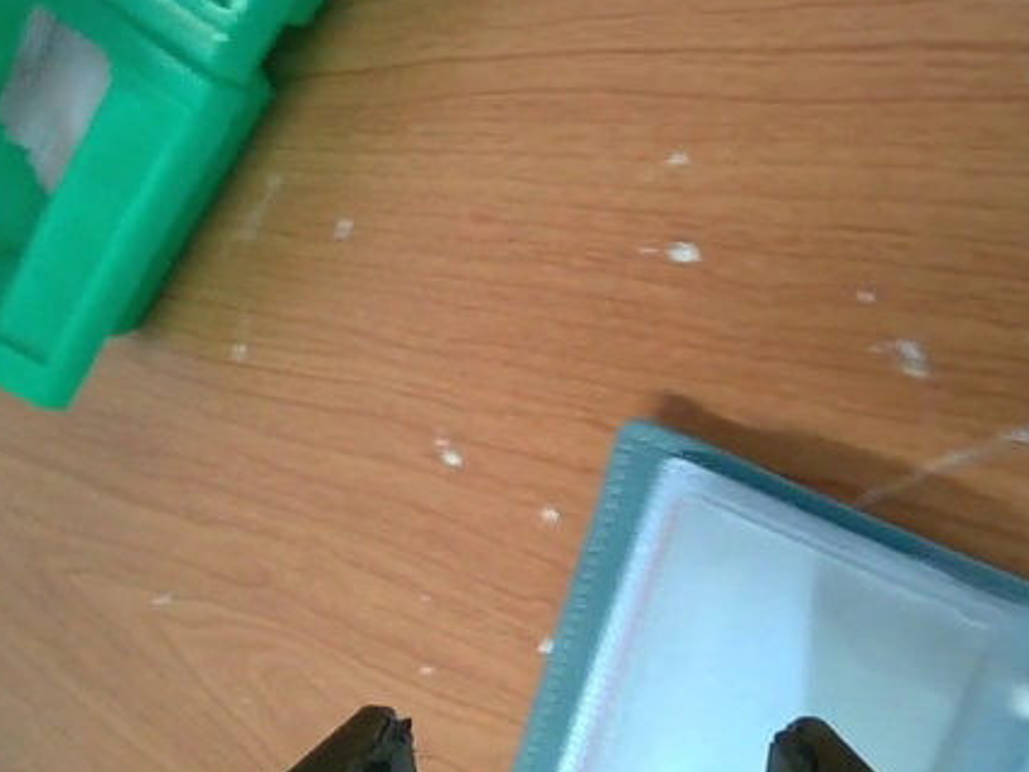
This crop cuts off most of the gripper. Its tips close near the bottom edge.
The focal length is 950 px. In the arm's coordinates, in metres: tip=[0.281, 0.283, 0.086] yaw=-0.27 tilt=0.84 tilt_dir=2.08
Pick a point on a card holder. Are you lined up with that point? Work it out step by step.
Card holder: at (853, 703)
Where the gripper would land if lowered straight down: (841, 670)
Offset right in the image: about 0.002 m
Offset up in the image: about -0.005 m
Image right, in the arm's axes = (cos(yaw), sin(yaw)) = (cos(-0.27), sin(-0.27)) = (0.964, -0.267)
Image up, in the arm's axes = (-sin(yaw), cos(yaw)) = (0.267, 0.964)
Move = offset right * image right + offset up * image up = 0.002 * (0.964, -0.267) + (-0.005) * (0.267, 0.964) = (0.001, -0.005) m
Target = tip + move = (0.281, 0.283) + (0.001, -0.005) = (0.282, 0.278) m
Distance to move = sqrt(0.001^2 + (-0.005)^2) = 0.005 m
Lined up (within 0.02 m)? 0.005 < 0.02, so yes
